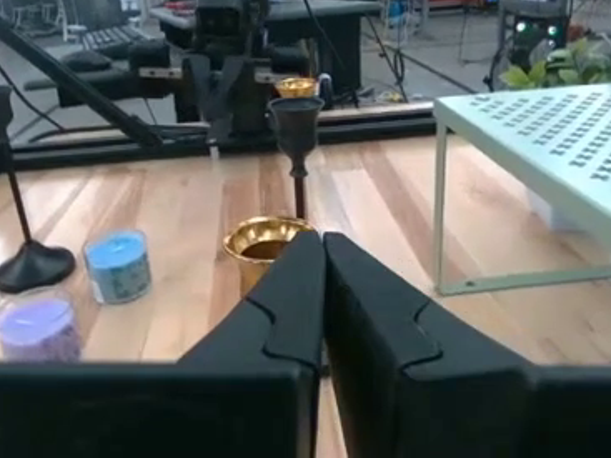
### Which way should the camera turn, left or right, for the black holder at (42, 265) to still be visible after whatever is at the centre of the current view has left the frame? Answer in JSON.
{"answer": "left"}

### In a selfie-style mirrored version of this photo, is the purple candle at (34, 322) on the right side? Answer in JSON.
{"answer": "yes"}

### Does the black holder at (42, 265) appear somewhere other than right of the photo's centre? Answer in JSON.
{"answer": "yes"}

